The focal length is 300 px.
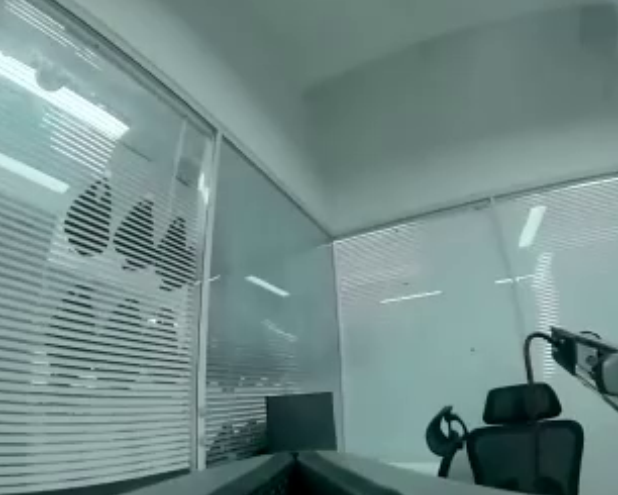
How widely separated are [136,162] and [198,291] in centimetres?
48.5

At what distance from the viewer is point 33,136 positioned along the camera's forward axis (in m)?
0.620

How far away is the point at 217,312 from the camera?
1.057 metres

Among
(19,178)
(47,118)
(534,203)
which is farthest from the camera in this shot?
(534,203)

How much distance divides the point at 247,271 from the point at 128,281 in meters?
0.547

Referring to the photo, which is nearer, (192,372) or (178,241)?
(192,372)

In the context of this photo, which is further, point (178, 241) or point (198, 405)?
point (178, 241)

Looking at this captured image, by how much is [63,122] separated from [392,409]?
200.1 centimetres

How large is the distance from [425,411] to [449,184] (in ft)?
4.597

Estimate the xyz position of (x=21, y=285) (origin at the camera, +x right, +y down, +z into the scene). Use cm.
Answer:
(-66.0, 5.9, 52.9)

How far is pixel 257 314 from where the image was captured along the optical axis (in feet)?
4.142

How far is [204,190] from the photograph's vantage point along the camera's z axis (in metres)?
1.176

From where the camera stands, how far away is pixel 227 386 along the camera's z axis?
3.254 ft

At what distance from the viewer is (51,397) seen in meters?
0.503

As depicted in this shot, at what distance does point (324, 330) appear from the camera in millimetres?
1771

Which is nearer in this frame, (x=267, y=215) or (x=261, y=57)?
(x=267, y=215)

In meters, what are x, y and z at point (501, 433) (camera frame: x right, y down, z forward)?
(0.840, 0.746, 1.024)

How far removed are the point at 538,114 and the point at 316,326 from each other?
204.4 centimetres

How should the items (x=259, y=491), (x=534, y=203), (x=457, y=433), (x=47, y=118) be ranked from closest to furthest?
(x=259, y=491) → (x=47, y=118) → (x=457, y=433) → (x=534, y=203)

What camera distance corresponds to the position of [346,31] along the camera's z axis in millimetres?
2051

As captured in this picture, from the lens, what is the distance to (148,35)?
1.033 meters

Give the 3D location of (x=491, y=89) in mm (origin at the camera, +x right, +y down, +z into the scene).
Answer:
(1292, -1159, 1969)

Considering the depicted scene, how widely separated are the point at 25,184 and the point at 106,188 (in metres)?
0.238
